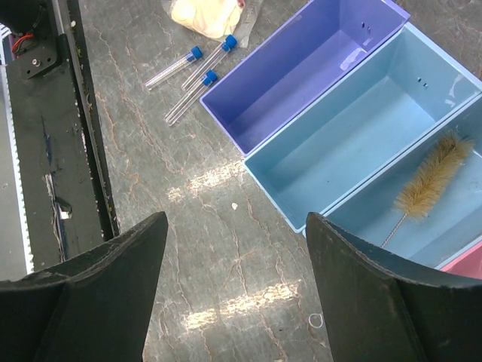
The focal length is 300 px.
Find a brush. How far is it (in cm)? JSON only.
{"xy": [433, 181], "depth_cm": 23.5}
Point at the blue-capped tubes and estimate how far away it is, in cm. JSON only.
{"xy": [205, 66], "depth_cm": 35.8}
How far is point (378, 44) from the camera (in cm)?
22.9
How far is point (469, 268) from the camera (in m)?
0.24
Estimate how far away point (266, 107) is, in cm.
32.2
